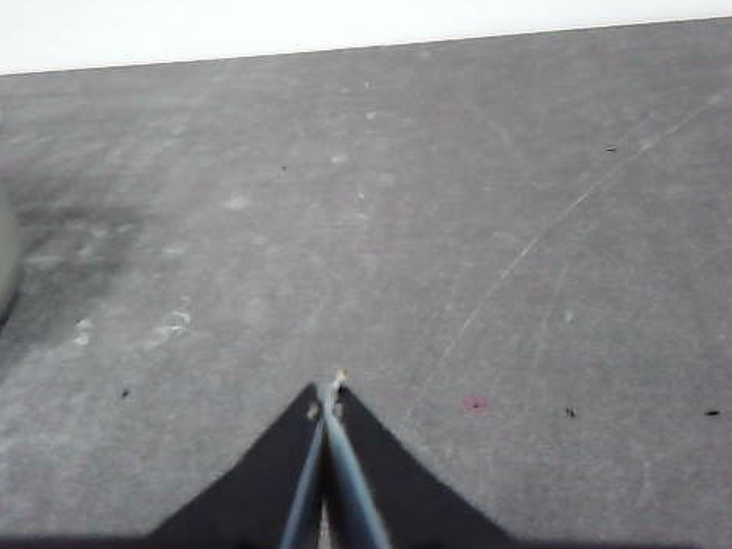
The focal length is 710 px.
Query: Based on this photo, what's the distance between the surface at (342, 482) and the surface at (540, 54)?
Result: 62.0 cm
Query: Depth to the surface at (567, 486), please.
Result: 26.2 cm
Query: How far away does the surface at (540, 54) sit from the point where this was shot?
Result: 66.0 cm
